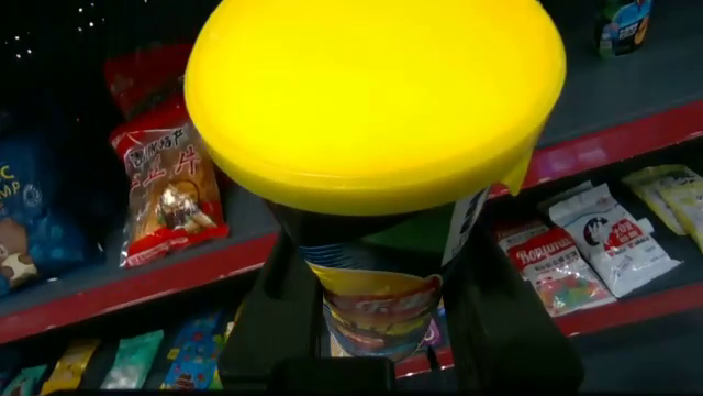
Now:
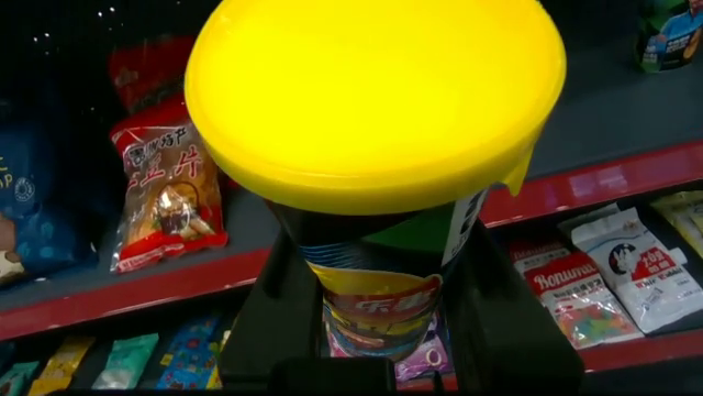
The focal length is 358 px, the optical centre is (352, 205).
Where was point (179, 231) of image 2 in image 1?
[183, 225]
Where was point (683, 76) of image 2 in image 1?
[636, 59]
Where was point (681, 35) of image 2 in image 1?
[630, 23]
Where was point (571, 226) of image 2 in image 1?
[549, 204]
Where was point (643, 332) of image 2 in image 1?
[615, 297]
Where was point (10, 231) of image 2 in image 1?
[21, 235]
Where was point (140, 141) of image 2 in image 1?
[139, 144]
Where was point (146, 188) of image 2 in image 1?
[149, 188]
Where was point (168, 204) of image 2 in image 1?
[171, 201]
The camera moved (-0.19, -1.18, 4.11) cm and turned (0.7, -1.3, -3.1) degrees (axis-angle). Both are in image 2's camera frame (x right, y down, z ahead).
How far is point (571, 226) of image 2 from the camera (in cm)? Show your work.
Same point in image 1: (549, 204)
Lens distortion: small
With the camera's turn undone = (549, 204) rotated by (-0.7, 1.3, 3.1) degrees = (559, 219)
Disparity in x = 559 − 571 = -12 px
Pixels from centre = 559 − 352 = 207 px
Depth = (focal length × move right − pixels from centre × move ahead) / disparity = (358 × (-0.19) − 207 × 4.11) / (-12) = (-68.02 − 850.77) / (-12) = -918.79 / (-12) = 76.6 cm
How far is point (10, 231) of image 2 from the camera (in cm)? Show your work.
Same point in image 1: (21, 235)
Lens distortion: small
With the camera's turn undone = (21, 235) rotated by (-0.7, 1.3, 3.1) degrees = (34, 221)
Disparity in x = 34 − 10 = 24 px
Pixels from centre = 34 − 352 = -318 px
Depth = (focal length × move right − pixels from centre × move ahead) / disparity = (358 × (-0.19) − (-318) × 4.11) / 24 = (-68.02 − (-1306.98)) / 24 = 1238.96 / 24 = 51.6 cm
